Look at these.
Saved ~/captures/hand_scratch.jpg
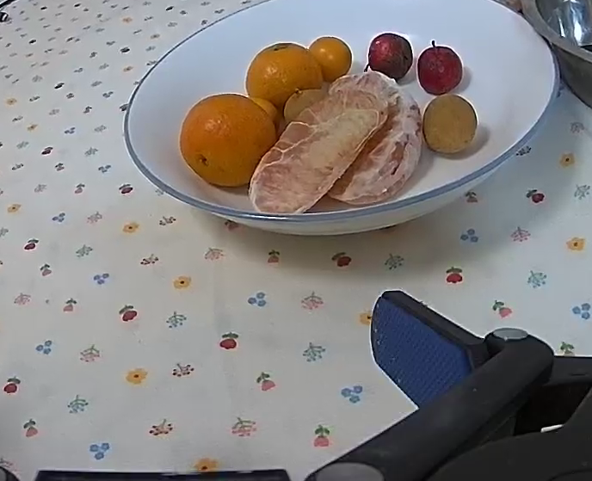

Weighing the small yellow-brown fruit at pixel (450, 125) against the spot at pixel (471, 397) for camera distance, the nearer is the spot at pixel (471, 397).
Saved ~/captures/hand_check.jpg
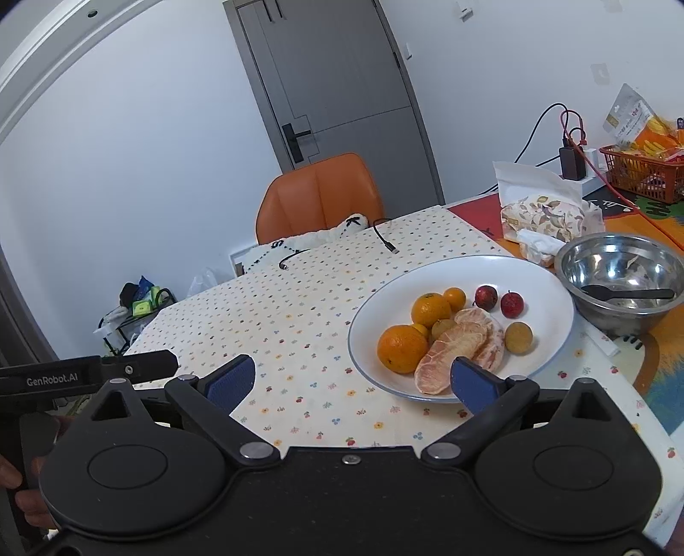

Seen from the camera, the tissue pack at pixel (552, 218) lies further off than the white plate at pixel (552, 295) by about 3.6 inches.
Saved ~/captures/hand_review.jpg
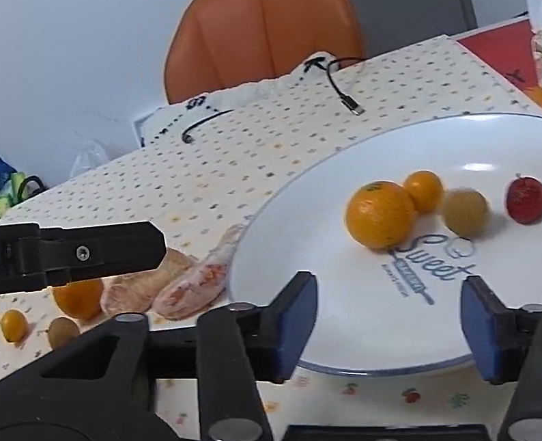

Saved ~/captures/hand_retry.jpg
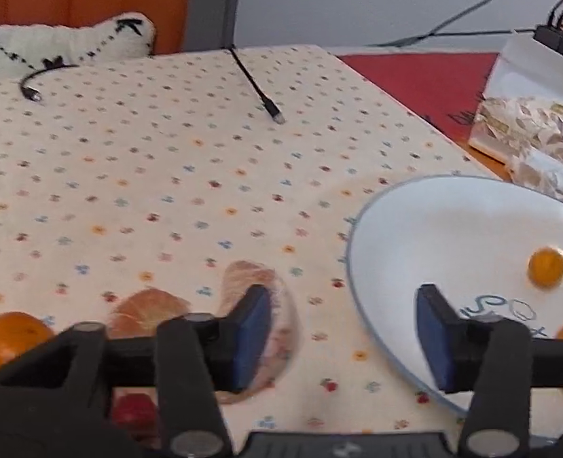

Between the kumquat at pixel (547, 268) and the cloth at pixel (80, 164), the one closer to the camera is the kumquat.
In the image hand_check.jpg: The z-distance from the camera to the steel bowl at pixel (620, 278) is 9.5 inches.
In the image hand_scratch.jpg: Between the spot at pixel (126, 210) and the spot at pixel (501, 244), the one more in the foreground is the spot at pixel (501, 244).
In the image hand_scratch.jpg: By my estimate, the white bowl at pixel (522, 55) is 11.3 inches from the camera.
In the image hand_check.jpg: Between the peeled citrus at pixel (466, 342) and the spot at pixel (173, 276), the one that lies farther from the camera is the spot at pixel (173, 276).
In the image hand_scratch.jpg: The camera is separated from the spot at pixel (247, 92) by 12.8 inches.
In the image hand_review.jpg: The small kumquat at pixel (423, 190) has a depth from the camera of 11.2 inches.
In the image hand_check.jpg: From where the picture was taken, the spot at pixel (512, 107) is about 34.8 inches away.
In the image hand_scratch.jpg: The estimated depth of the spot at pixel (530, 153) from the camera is 11.1 inches.
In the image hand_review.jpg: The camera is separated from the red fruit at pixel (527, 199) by 9.5 inches.
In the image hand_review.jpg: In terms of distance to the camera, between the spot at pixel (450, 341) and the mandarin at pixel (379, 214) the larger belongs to the mandarin at pixel (379, 214).
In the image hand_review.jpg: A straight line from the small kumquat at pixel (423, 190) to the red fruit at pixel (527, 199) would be 2.5 inches long.
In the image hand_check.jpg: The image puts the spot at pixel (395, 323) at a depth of 12.9 inches.
